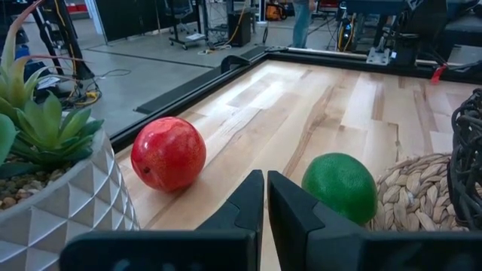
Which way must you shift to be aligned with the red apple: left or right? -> Going by the photo, left.
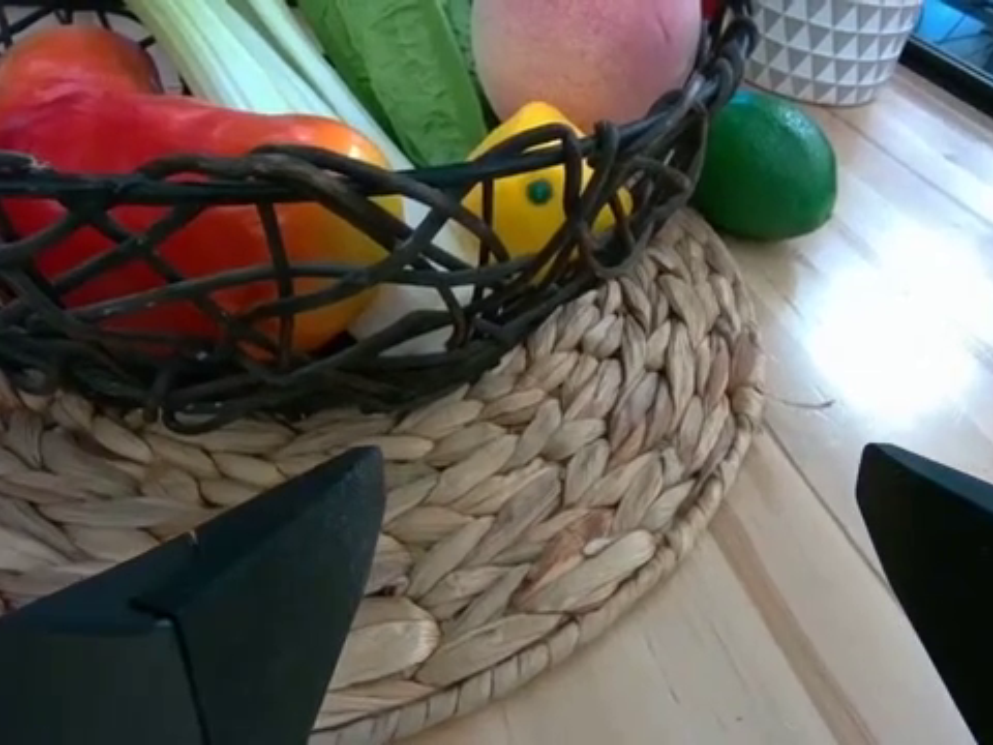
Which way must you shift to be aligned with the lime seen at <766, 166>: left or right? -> Going by the photo, right.
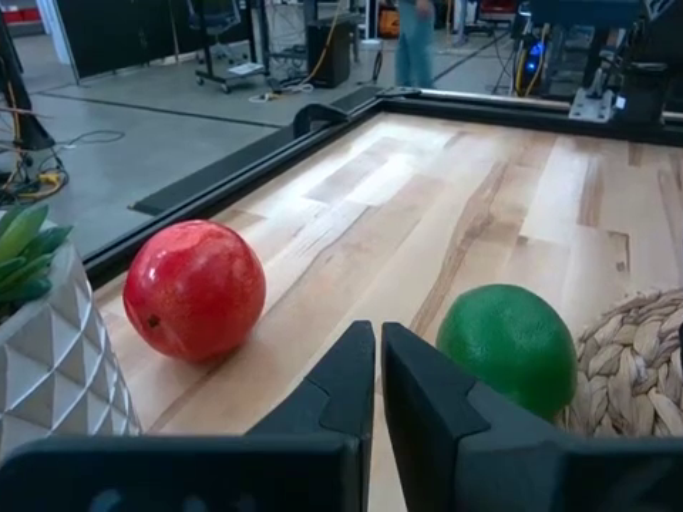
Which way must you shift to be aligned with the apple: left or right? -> Going by the photo, left.
